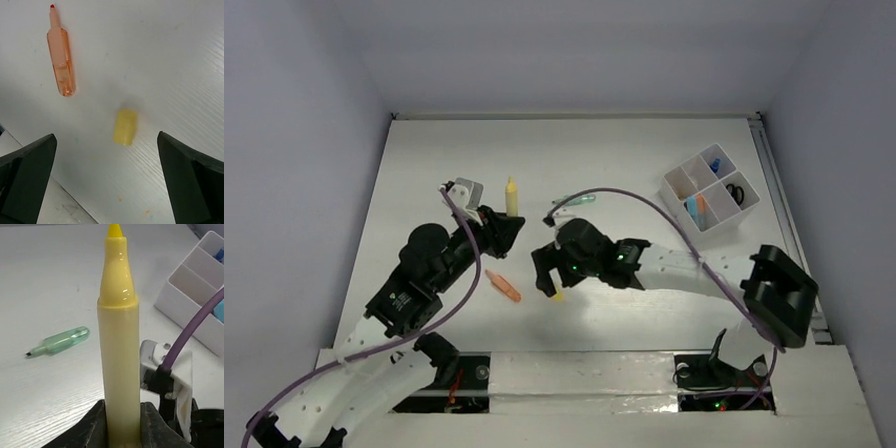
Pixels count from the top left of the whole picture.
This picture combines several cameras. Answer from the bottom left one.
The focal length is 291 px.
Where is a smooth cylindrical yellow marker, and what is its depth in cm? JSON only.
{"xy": [119, 360], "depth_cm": 10.2}
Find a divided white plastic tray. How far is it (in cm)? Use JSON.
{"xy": [194, 304], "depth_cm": 55.4}
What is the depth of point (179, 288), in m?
0.608
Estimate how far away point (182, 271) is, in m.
0.580
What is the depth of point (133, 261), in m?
0.666
